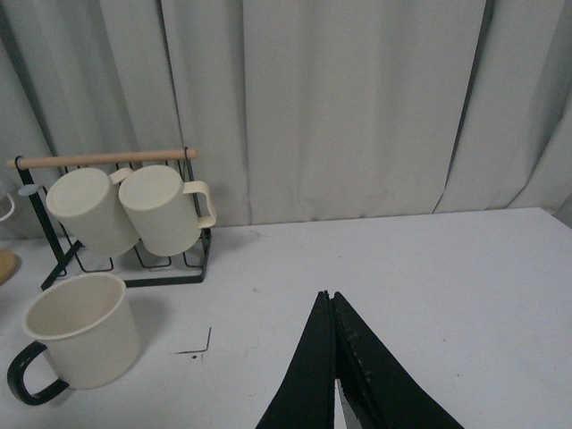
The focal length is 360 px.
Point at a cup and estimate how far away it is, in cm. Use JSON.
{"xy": [79, 332], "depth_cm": 32.2}
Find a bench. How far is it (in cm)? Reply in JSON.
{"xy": [465, 296], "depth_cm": 48.7}
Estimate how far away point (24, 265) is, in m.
0.561
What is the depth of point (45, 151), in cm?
52.7
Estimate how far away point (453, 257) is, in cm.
56.0
